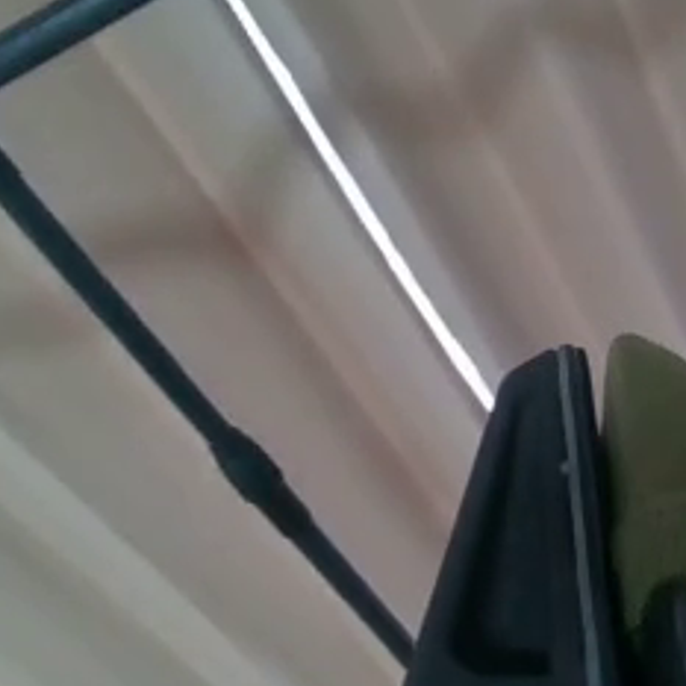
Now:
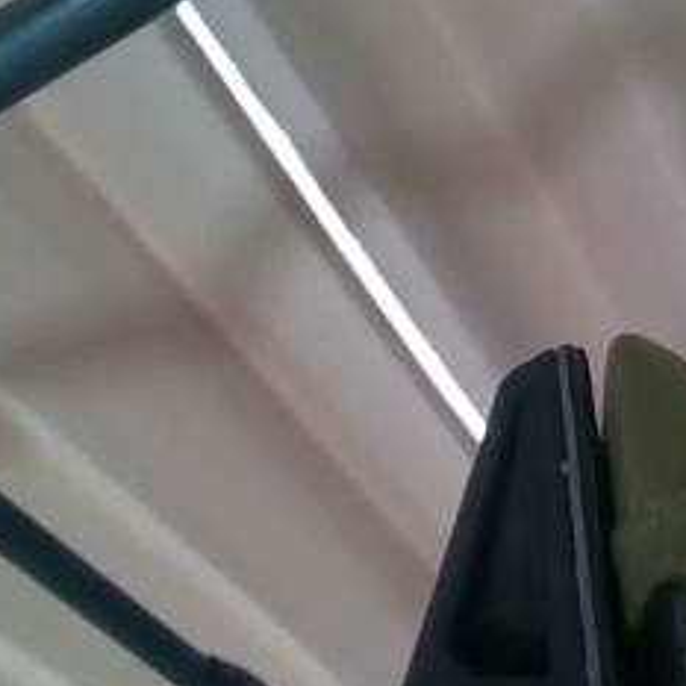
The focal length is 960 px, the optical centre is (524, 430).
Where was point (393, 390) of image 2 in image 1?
[371, 291]
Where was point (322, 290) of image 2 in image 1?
[319, 206]
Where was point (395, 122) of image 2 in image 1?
[374, 78]
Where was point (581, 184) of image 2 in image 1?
[512, 131]
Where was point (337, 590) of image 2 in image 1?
[325, 467]
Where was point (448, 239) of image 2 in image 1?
[413, 170]
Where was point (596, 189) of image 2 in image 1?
[523, 136]
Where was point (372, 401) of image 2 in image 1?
[355, 301]
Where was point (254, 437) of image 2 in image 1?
[264, 327]
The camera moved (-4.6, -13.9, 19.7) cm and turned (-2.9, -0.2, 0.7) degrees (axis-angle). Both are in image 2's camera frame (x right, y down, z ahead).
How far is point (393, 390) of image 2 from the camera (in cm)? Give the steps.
Match in image 1: (371, 291)
Lens distortion: small
With the camera's turn undone = (371, 291) rotated by (2.9, 0.2, -0.7) degrees = (371, 243)
Shift in y = 243 - 390 = -147 px
Pixels from centre = 243 - 430 = -187 px
Depth = (focal length × move down - pixels from centre × move ahead) / shift = (960 × (-13.9) - (-187) × 19.7) / (-147) = (-13344 - (-3683.9)) / (-147) = -9660.1 / (-147) = 65.7 cm
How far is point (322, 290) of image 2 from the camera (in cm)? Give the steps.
Match in image 1: (319, 206)
Lens distortion: small
With the camera's turn undone = (319, 206) rotated by (2.9, 0.2, -0.7) degrees = (317, 157)
Shift in y = 157 - 290 = -133 px
Pixels from centre = 157 - 430 = -273 px
Depth = (focal length × move down - pixels from centre × move ahead) / shift = (960 × (-13.9) - (-273) × 19.7) / (-133) = (-13344 - (-5378.1)) / (-133) = -7965.9 / (-133) = 59.9 cm
